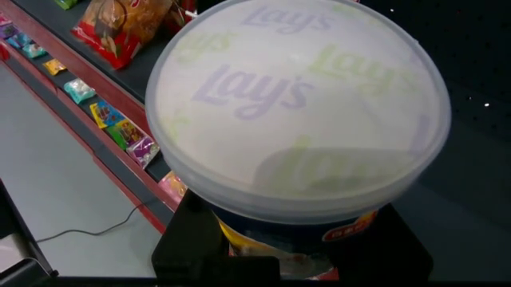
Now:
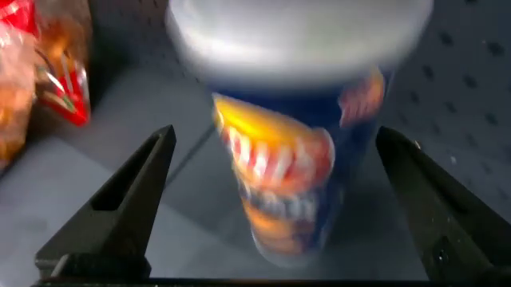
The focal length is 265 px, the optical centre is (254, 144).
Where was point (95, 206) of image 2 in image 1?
on the gripper
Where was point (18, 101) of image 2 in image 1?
[162, 11]
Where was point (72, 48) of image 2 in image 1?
out of view
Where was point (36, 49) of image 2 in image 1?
out of view
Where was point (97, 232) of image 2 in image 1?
on the gripper
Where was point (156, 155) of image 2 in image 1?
on the gripper
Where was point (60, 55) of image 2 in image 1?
out of view
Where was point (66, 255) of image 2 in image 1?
on the gripper
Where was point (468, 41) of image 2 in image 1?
out of view
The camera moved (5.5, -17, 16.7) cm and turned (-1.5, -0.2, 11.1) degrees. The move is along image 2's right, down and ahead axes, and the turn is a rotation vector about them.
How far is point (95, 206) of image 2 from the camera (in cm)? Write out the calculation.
Match in image 1: it moves with the camera, so can't triangulate
Depth by eye ≈ 7.7 cm
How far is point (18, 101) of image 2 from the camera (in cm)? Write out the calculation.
Match in image 1: (162, 11)
Lens distortion: small
Without the rotation = (162, 11) rotated by (1.5, 0.2, -11.1) degrees = (137, 23)
Shift in x = 137 - 18 = 119 px
Pixels from centre = 137 - 254 = -117 px
Depth = (focal length * move right - pixels from centre * move ahead) / shift = (265 * 5.5 - (-117) * 16.7) / 119 = (1457.5 - (-1953.9)) / 119 = 3411.4 / 119 = 28.7 cm
